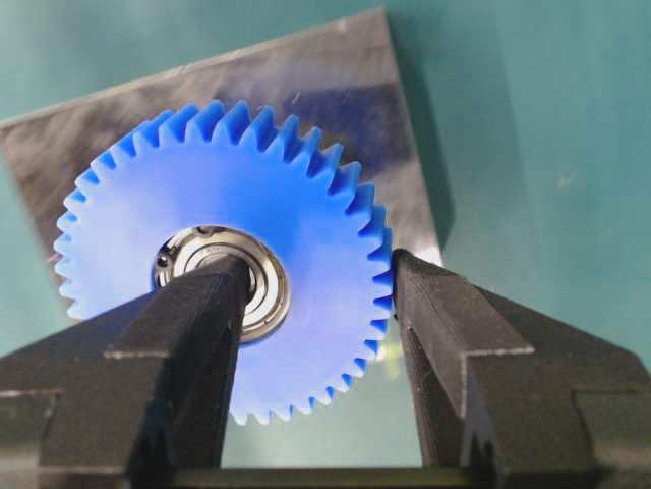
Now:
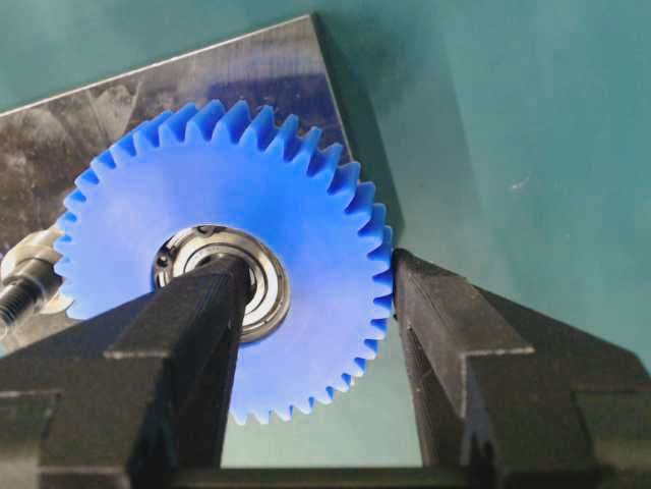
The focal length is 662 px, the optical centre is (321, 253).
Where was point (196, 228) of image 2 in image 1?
moved
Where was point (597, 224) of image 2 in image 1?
[644, 226]
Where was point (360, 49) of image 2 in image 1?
[423, 49]
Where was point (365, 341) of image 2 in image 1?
moved
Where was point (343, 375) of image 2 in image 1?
moved
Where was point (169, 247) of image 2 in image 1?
moved
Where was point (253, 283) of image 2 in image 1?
moved
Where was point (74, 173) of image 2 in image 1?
hidden
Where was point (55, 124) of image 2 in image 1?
[134, 107]
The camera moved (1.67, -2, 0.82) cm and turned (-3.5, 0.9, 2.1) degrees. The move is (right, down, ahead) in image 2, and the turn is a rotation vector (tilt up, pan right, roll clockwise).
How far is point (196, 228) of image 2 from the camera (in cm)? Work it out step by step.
In image 1: it moved, so can't triangulate
Depth by eye: about 15.7 cm
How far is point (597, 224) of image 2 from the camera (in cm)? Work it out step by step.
In image 1: (644, 226)
Lens distortion: small
Corrected for the turn = (644, 226) rotated by (3.5, -0.9, -2.1) degrees = (631, 174)
Shift in y = 174 - 224 = -50 px
Pixels from centre = 174 - 253 = -79 px
Depth = (focal length * move down - pixels from centre * move ahead) / shift = (662 * (-2) - (-79) * 0.82) / (-50) = (-1324 - (-64.78)) / (-50) = -1259.22 / (-50) = 25.2 cm
